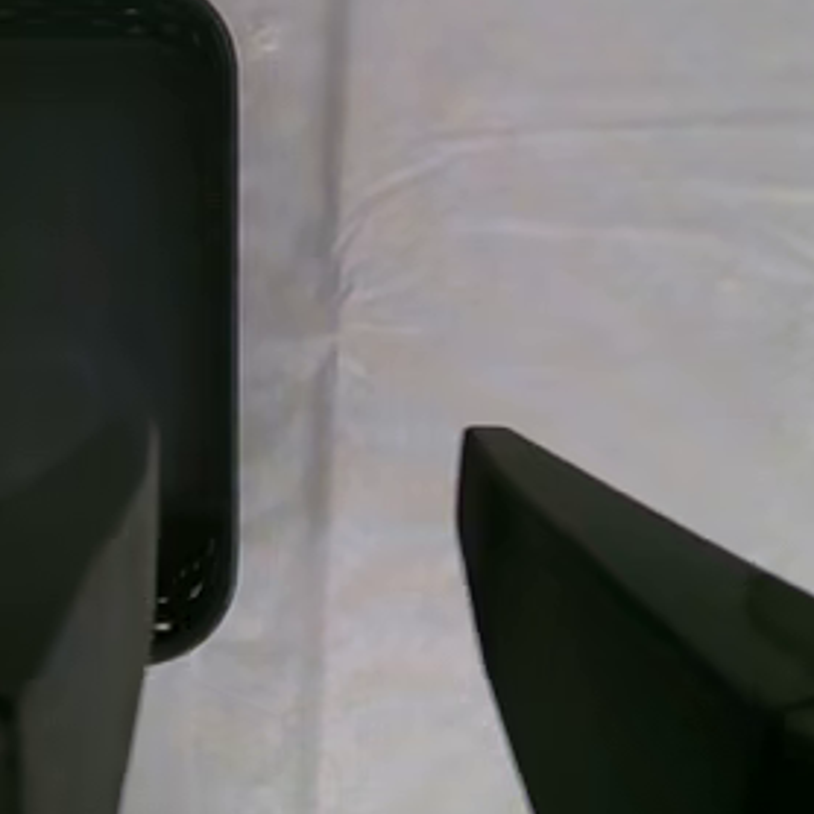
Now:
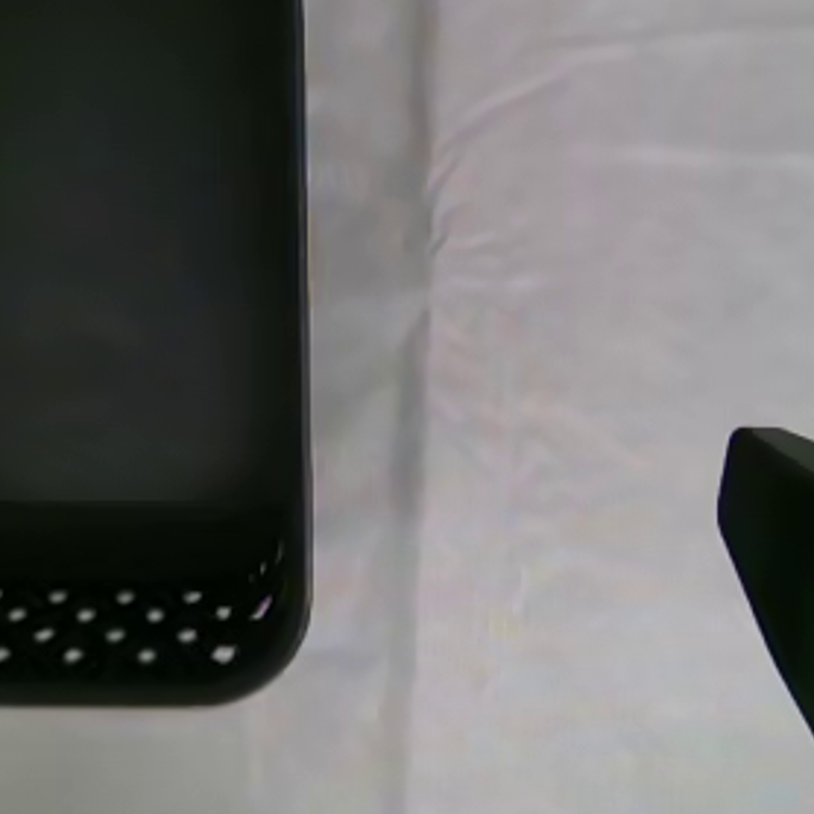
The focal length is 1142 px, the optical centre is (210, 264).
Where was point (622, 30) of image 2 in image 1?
[490, 128]
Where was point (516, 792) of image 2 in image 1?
[410, 772]
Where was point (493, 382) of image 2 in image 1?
[389, 411]
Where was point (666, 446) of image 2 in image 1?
hidden
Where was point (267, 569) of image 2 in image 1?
[200, 564]
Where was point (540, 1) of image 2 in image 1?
[426, 103]
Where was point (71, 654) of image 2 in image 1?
hidden
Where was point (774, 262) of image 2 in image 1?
[613, 315]
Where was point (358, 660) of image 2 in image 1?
[276, 652]
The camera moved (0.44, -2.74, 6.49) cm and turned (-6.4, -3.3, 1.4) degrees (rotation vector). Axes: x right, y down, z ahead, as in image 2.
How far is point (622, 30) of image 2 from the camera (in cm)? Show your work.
Same point in image 1: (490, 128)
Lens distortion: small
With the camera's turn undone = (490, 128) rotated by (6.4, 3.3, -1.4) degrees = (562, -15)
Parallax in x = 562 - 622 = -60 px
Pixels from centre = 562 - 210 = 352 px
Depth = (focal length · move right - pixels from centre · move ahead) / parallax = (1142 · 0.44 - 352 · 6.49) / (-60) = (502.48 - 2284.48) / (-60) = -1782 / (-60) = 29.7 cm
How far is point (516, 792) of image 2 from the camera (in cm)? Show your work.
Same point in image 1: (410, 772)
Lens distortion: small
With the camera's turn undone = (410, 772) rotated by (6.4, 3.3, -1.4) degrees = (479, 625)
Parallax in y = 625 - 792 = -167 px
Pixels from centre = 625 - 264 = 361 px
Depth = (focal length · move down - pixels from centre · move ahead) / parallax = (1142 · (-2.74) - 361 · 6.49) / (-167) = (-3129.08 - 2342.89) / (-167) = -5471.97 / (-167) = 32.8 cm
